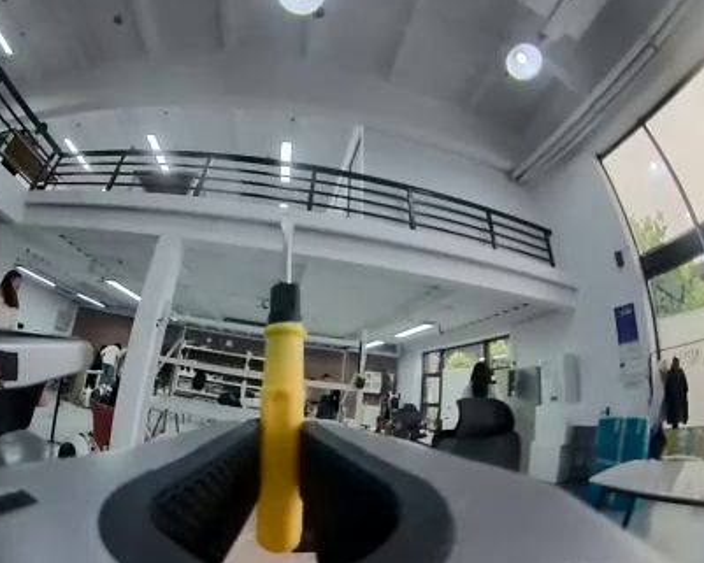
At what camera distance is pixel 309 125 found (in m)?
5.373

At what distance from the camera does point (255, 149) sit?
5824 millimetres

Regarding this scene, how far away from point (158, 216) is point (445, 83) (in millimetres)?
5147

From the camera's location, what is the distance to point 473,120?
15.315 ft

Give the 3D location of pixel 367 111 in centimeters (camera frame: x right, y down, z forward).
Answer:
(35.3, -273.7, 396.8)

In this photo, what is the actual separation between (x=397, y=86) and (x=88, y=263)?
6574mm

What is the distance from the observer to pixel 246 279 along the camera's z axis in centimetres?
412.7

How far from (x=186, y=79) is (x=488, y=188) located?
5450mm

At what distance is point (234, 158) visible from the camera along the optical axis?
120.05 inches

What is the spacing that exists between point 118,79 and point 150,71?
630mm

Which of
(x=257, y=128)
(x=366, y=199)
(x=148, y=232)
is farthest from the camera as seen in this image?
(x=257, y=128)

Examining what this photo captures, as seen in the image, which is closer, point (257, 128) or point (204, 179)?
point (204, 179)

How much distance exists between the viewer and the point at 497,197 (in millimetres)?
4432

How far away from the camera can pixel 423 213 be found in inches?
144.39

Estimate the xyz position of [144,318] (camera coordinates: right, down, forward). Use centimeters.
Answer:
(-193.2, 34.3, 199.2)

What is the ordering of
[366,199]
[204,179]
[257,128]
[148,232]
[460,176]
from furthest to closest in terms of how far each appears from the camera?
[257,128], [460,176], [366,199], [204,179], [148,232]

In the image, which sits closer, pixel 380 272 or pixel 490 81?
pixel 380 272

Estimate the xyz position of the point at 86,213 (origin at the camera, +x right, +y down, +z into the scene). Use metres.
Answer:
(-3.012, -0.869, 2.078)

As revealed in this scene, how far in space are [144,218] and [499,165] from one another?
18.691 ft

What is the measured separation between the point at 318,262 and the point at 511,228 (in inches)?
125.52

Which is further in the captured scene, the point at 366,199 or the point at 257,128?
the point at 257,128

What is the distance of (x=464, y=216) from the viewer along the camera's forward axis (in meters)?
3.824

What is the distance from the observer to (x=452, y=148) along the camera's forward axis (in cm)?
437.7
